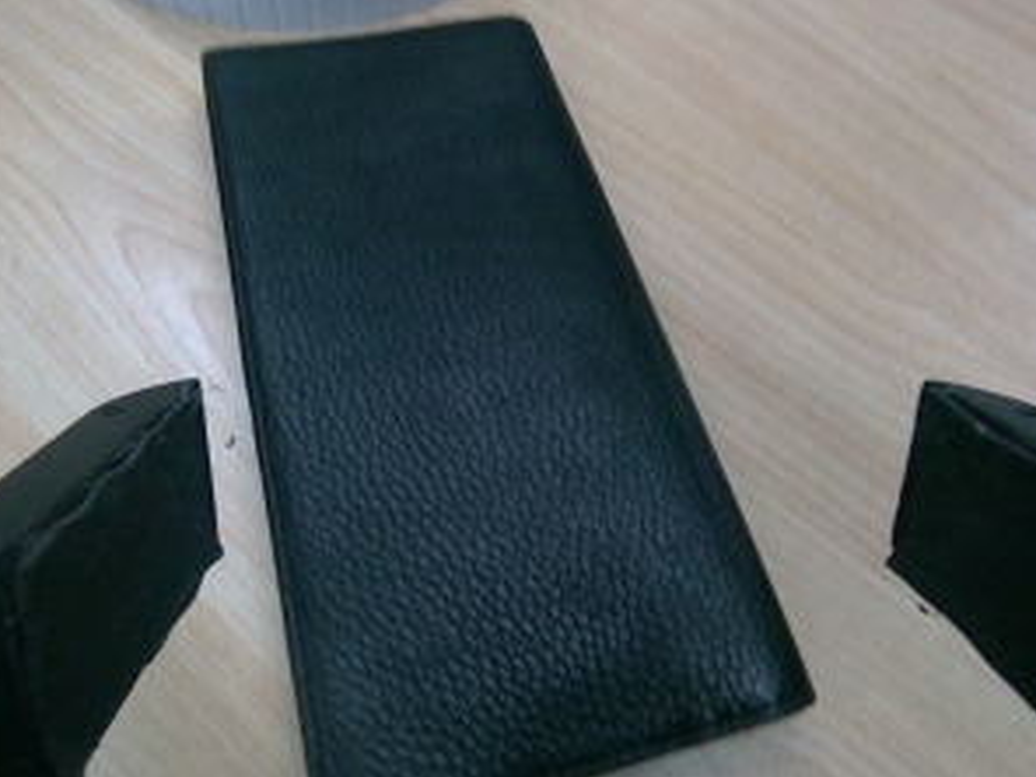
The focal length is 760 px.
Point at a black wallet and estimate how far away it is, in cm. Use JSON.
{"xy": [537, 631], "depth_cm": 14.3}
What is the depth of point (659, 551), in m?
0.151
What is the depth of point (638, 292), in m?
0.179
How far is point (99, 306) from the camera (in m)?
0.181
